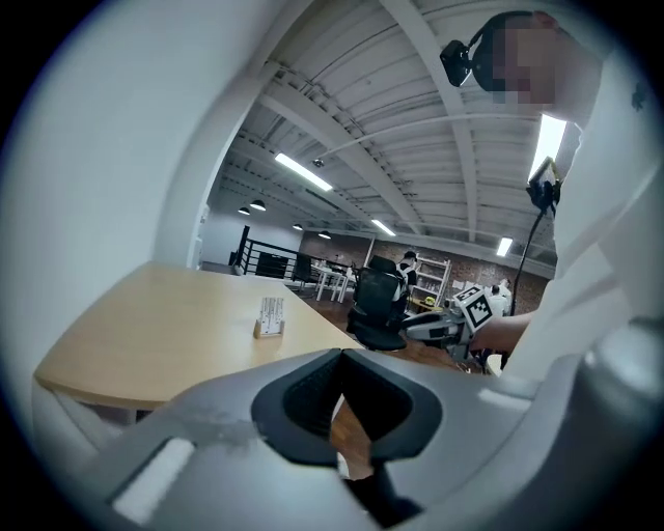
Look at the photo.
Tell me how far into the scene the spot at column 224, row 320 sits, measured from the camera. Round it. The spot at column 224, row 320 lies at roughly 0.5 m from the camera.
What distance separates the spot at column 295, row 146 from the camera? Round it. The spot at column 295, row 146 sits 2.4 m from the camera.
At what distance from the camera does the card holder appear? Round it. The card holder sits 0.5 m from the camera.
